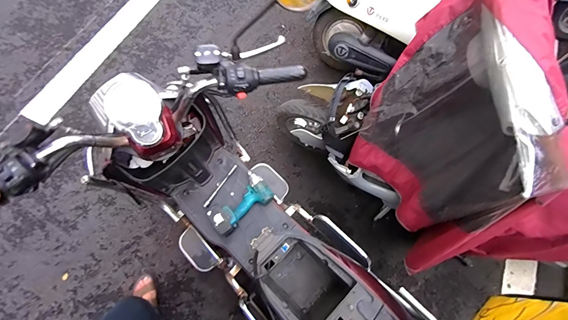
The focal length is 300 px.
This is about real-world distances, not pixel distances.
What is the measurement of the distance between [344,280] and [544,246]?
719 millimetres

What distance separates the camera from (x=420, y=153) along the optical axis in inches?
38.17

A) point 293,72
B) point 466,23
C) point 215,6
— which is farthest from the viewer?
point 215,6

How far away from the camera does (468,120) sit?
78.3cm

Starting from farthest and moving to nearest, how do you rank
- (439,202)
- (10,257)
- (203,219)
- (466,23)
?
(10,257)
(203,219)
(439,202)
(466,23)

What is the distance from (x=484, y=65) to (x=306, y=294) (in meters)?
0.866

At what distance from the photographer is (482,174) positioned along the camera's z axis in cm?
85.6

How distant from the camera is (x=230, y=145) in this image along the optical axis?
1.563 m

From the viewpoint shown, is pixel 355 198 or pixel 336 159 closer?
pixel 336 159

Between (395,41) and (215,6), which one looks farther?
(215,6)

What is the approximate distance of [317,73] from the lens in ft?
6.121

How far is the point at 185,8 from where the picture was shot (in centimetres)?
185.4

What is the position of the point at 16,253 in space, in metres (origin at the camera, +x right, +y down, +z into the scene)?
(-1.140, 0.398, 1.279)

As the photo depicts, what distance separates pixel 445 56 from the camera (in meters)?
0.793

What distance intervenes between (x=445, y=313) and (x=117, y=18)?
2.378 m

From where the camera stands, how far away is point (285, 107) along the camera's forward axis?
133.5 centimetres

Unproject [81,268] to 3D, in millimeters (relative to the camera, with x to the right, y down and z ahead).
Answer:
(-872, 467, 1291)

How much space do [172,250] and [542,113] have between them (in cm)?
137.5

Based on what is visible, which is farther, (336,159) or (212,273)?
(212,273)

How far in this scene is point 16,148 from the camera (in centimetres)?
51.4

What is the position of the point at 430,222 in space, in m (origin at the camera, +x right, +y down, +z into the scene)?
(0.465, 0.198, 0.951)

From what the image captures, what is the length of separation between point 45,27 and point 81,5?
0.806 ft

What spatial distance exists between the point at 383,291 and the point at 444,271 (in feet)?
2.532
